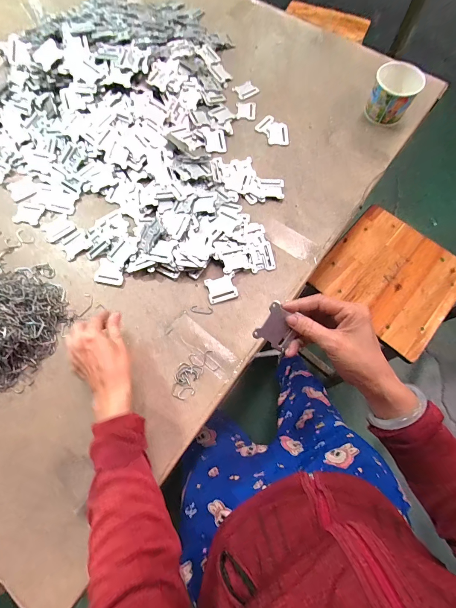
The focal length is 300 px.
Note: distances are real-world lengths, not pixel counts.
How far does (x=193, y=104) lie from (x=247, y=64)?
194 millimetres

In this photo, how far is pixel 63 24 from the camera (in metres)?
0.60

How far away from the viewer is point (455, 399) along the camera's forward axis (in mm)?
1171

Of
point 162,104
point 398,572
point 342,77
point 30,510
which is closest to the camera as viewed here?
point 398,572

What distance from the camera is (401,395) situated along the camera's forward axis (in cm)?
30.4

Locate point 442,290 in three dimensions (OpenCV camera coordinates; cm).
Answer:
(49.4, -3.1, 67.9)

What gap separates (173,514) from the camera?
0.55 meters

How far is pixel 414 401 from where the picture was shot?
1.014ft

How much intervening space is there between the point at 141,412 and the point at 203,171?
1.443ft

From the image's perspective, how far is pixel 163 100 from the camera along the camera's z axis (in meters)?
0.60

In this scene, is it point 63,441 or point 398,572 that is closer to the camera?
point 398,572

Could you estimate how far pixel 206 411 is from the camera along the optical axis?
449 mm

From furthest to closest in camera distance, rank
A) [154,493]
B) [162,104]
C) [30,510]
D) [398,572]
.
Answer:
[162,104] > [30,510] > [154,493] > [398,572]

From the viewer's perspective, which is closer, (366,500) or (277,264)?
(366,500)

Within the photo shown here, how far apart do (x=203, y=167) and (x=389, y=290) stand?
19.41 inches

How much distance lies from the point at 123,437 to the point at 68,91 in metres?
0.65

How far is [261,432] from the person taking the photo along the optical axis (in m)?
1.11

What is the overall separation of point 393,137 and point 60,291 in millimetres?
723

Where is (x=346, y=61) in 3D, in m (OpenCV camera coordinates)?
(0.278, -0.568, 0.692)

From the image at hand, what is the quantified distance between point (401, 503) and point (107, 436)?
437 millimetres

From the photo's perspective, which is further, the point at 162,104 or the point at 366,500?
the point at 162,104

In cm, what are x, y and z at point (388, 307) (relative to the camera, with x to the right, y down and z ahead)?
(36.3, 0.7, 67.0)

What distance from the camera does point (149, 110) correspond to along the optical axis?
1.953 ft
